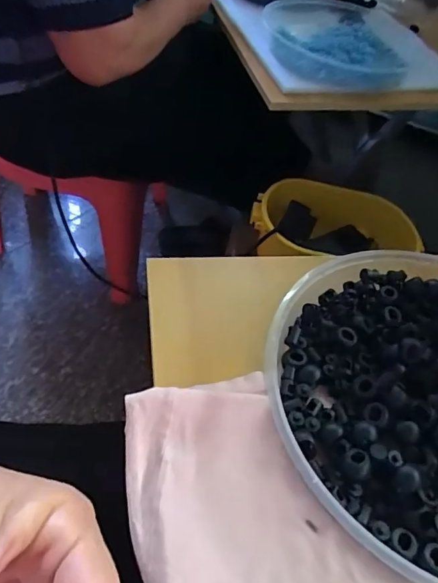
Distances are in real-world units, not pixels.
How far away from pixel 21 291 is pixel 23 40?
0.56 m

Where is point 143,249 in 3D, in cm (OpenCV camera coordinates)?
(-18.7, -10.5, 118.0)

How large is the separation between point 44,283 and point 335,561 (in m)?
0.88

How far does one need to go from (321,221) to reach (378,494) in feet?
1.65

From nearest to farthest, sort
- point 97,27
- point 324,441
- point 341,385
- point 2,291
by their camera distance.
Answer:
1. point 324,441
2. point 341,385
3. point 97,27
4. point 2,291

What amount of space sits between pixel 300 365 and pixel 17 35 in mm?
504

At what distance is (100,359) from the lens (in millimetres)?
901

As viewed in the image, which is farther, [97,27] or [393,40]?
[393,40]

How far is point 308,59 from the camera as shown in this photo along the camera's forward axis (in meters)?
0.62

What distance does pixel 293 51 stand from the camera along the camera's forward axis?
0.62 m

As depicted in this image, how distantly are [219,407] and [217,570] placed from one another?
0.283 ft

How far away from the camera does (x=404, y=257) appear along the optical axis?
1.218ft

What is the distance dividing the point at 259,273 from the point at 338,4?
609 mm

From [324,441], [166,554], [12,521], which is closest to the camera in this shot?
[12,521]

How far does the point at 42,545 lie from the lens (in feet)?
0.53

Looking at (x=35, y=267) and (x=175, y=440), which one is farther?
(x=35, y=267)

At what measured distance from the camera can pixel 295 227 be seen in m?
0.73

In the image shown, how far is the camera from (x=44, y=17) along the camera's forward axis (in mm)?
513

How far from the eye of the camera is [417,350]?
32.6cm

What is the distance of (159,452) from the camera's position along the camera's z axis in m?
0.28

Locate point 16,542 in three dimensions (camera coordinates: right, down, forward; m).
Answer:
(-0.065, 0.081, 0.157)

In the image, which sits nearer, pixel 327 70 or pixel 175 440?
pixel 175 440

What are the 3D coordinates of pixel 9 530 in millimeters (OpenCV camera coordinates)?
(-68, 77, 157)
